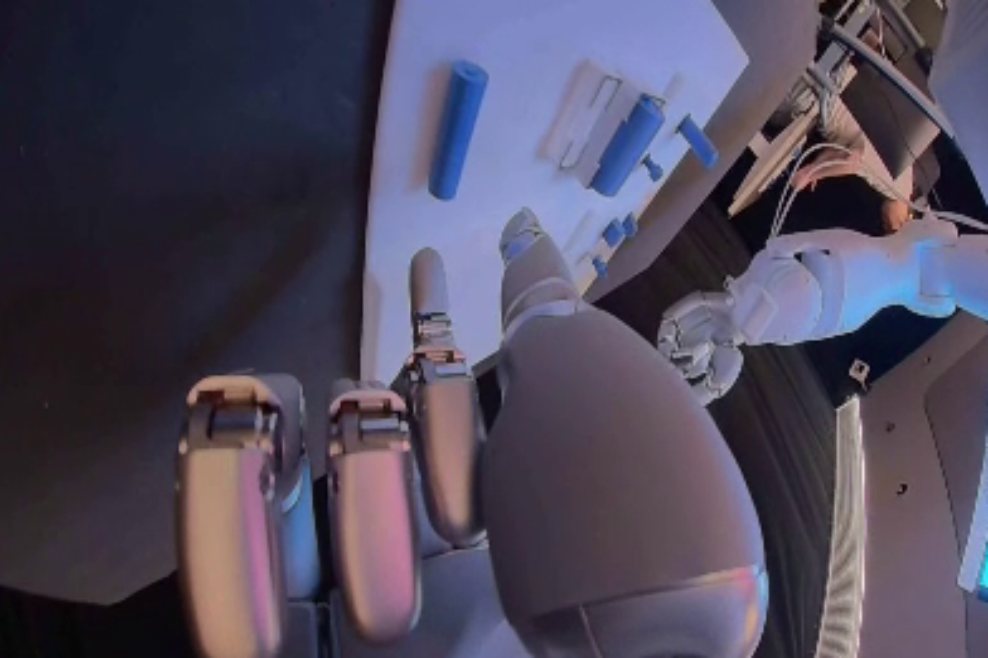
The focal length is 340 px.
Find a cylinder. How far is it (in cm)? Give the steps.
Location: (459, 129)
Opposite edges: (441, 200), (471, 65)
Size in pixels = sqrt((471 - 441)**2 + (200 - 65)**2) = 138 px
Real size ~ 5.0 cm
Depth = focal length * real size / size in pixels = 340 * 5.0 / 138 = 12.3 cm
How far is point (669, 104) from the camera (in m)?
0.23
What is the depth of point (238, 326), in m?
0.13
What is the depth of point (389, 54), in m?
0.10
